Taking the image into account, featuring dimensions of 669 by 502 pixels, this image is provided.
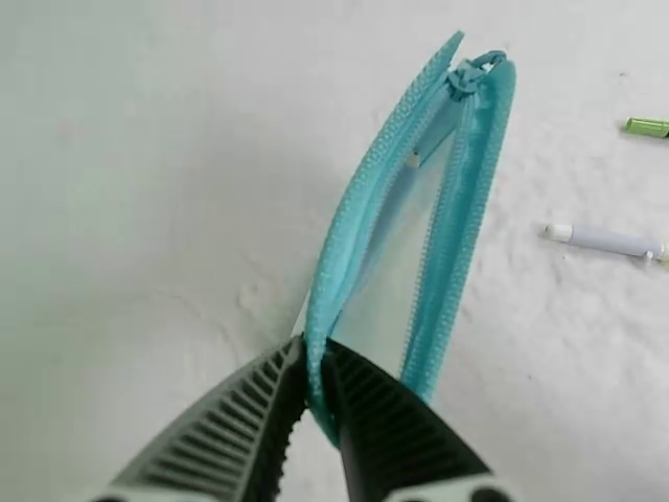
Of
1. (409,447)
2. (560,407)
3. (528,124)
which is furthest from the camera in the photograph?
(528,124)

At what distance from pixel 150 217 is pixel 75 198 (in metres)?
0.064

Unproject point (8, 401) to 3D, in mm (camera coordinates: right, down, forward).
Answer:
(-227, 103, 328)

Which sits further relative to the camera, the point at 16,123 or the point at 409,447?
the point at 16,123

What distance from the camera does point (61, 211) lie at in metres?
0.361

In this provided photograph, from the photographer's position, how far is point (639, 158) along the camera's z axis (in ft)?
1.048

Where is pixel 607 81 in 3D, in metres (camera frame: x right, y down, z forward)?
(0.194, -0.122, 0.336)

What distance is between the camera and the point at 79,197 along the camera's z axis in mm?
363

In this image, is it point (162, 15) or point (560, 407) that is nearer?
point (560, 407)

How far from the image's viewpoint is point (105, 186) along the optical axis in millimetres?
362

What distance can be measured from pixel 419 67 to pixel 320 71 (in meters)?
0.076

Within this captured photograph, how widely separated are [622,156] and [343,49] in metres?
0.215

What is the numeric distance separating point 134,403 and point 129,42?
11.37 inches

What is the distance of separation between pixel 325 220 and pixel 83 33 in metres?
0.272

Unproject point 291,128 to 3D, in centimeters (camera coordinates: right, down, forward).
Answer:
(-3.3, -9.4, 35.7)

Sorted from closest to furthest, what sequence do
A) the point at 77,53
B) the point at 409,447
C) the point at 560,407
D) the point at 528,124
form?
the point at 409,447 < the point at 560,407 < the point at 528,124 < the point at 77,53

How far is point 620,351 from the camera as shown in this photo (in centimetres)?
29.0

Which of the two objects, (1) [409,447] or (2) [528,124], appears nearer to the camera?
(1) [409,447]

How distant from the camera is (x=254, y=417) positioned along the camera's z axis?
9.7 centimetres

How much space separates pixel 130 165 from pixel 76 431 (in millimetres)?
193

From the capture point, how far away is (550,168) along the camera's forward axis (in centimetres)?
32.5

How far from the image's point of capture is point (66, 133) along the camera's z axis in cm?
37.9

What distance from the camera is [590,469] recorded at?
27.5 centimetres
